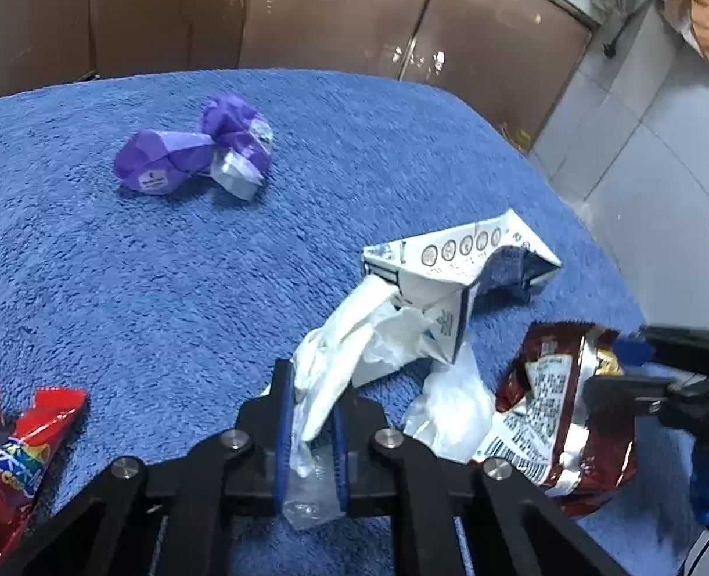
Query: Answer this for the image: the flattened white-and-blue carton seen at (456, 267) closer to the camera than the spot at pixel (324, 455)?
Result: Nope.
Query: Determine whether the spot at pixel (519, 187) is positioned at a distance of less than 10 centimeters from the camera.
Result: Nope.
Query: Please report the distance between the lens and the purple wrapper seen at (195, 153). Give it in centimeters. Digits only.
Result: 16.3
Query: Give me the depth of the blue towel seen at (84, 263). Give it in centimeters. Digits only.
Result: 13.6
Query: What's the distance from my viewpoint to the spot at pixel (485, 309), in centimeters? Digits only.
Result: 20.2
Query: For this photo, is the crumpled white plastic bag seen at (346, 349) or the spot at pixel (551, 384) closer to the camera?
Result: crumpled white plastic bag seen at (346, 349)
